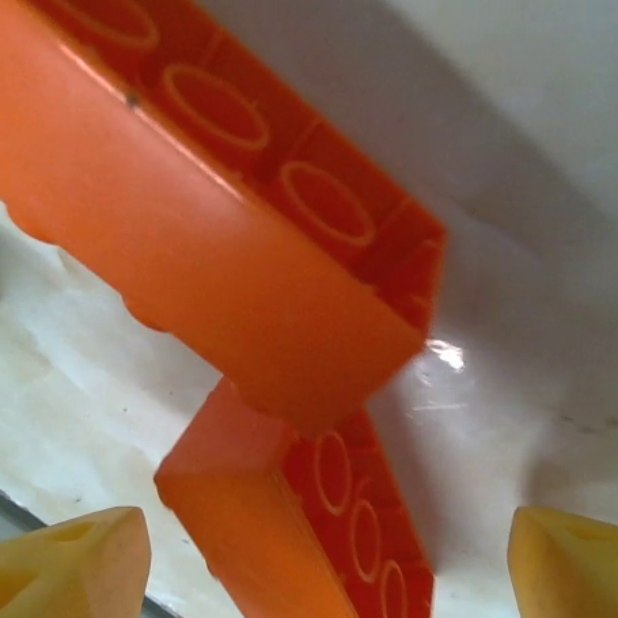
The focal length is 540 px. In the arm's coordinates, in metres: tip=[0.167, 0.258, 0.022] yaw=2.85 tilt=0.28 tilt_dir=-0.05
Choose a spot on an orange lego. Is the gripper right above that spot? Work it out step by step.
Orange lego: at (296, 522)
Spot straight below the gripper: (329, 533)
Offset right in the image ≈ 0.000 m
Offset up in the image ≈ 0.021 m
Image right, in the arm's axes = (cos(yaw), sin(yaw)) = (cos(2.85), sin(2.85)) = (-0.958, 0.287)
Image up, in the arm's axes = (-sin(yaw), cos(yaw)) = (-0.287, -0.958)
Move = offset right × image right + offset up × image up = 0.000 × (-0.958, 0.287) + 0.021 × (-0.287, -0.958) = (-0.006, -0.020) m
Target = tip + move = (0.167, 0.258) + (-0.006, -0.020) = (0.161, 0.238) m
Distance to move = √((-0.006)² + (-0.020)²) = 0.021 m
Lined up (within 0.02 m)? 0.021 ≥ 0.02, so no
